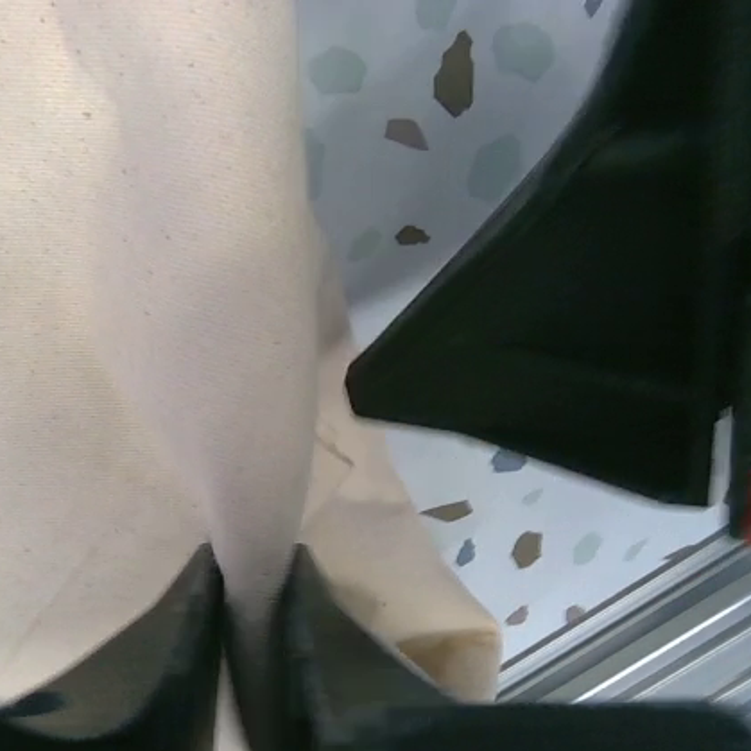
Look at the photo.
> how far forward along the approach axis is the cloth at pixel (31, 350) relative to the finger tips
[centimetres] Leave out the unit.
6.5
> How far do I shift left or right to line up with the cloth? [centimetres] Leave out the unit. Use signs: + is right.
-6.4
